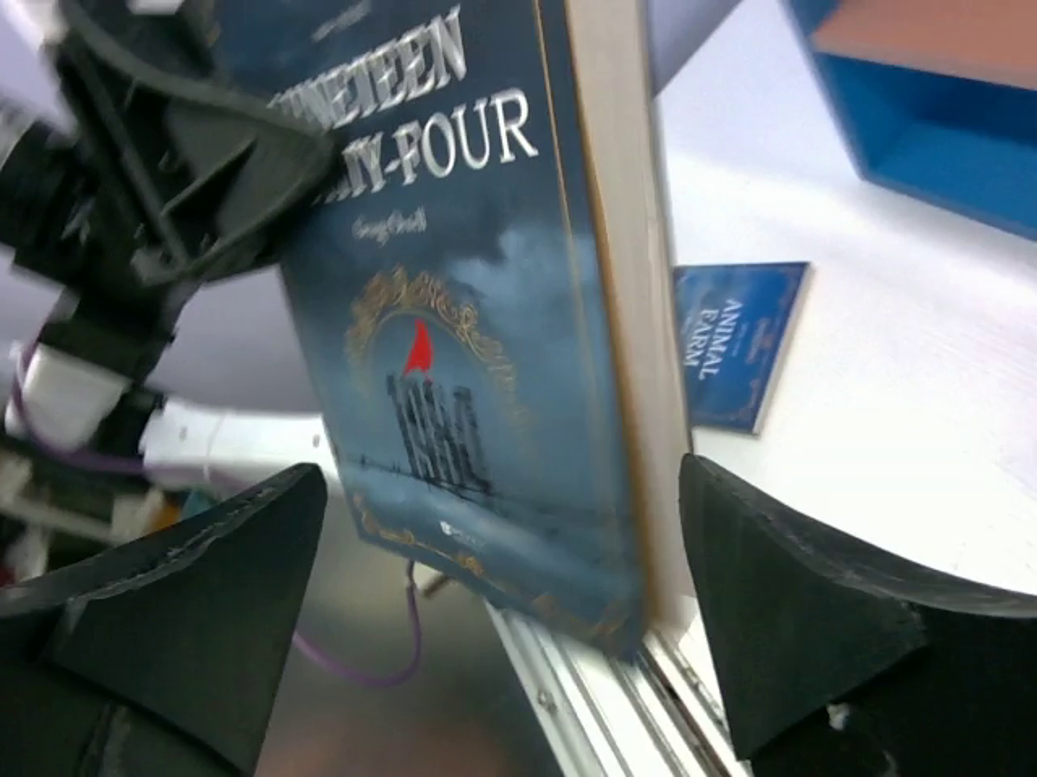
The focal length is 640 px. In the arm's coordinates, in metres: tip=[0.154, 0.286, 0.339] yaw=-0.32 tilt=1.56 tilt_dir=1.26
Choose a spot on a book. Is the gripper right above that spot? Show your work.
Book: at (736, 308)
Spot straight below the gripper: (584, 529)
Error right in the picture: about -0.001 m
Error up in the picture: about 0.287 m
Picture right, in the arm's axes = (cos(yaw), sin(yaw)) = (cos(-0.32), sin(-0.32)) = (0.949, -0.315)
Picture up, in the arm's axes = (-sin(yaw), cos(yaw)) = (0.315, 0.949)
Move = error right * picture right + error up * picture up = -0.001 * (0.949, -0.315) + 0.287 * (0.315, 0.949) = (0.089, 0.273) m
Goal = tip + move = (0.154, 0.286) + (0.089, 0.273) = (0.243, 0.559) m
Distance to move = sqrt(0.089^2 + 0.273^2) = 0.287 m
Lined up (within 0.02 m)? 0.287 >= 0.02, so no
